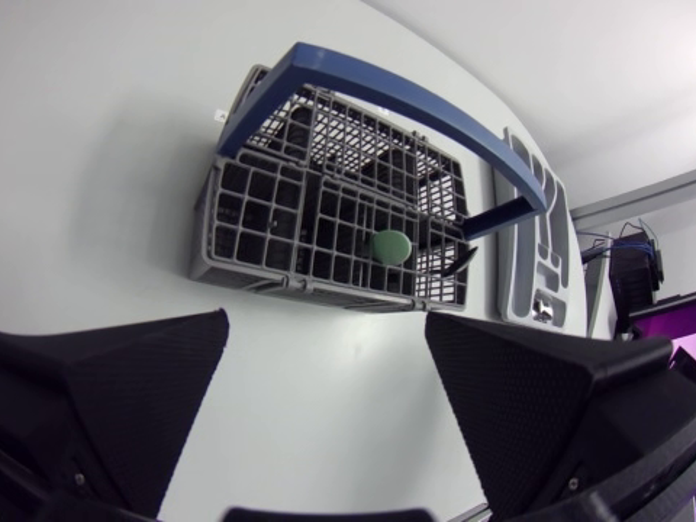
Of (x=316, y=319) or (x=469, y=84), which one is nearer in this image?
(x=316, y=319)

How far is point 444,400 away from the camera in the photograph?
407mm

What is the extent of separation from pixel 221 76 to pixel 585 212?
1009 mm

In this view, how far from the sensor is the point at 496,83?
0.658 m

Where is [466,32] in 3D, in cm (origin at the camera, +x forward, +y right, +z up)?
(52.9, 25.5, 46.5)

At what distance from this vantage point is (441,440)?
0.395m

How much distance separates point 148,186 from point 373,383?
30.7cm

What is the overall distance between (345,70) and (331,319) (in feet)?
0.847

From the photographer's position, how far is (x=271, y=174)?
18.9 cm

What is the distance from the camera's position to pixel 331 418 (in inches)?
12.44

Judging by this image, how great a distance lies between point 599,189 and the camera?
1027 mm

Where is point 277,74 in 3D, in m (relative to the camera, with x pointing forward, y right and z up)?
(0.117, -0.028, 0.076)

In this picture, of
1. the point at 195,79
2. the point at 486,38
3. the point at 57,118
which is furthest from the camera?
the point at 486,38

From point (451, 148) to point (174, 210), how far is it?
1.432 ft

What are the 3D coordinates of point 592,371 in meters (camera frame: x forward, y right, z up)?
(0.045, 0.045, -0.021)

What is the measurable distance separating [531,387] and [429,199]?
22.6cm

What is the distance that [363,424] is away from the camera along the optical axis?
1.099ft

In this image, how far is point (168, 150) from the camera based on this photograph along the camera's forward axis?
266mm

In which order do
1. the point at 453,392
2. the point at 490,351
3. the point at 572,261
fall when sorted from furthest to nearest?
the point at 572,261, the point at 453,392, the point at 490,351

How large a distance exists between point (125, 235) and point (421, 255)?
9.97 inches

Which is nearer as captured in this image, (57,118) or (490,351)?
(490,351)

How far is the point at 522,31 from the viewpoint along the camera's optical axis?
0.488 meters

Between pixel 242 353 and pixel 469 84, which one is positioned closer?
pixel 242 353
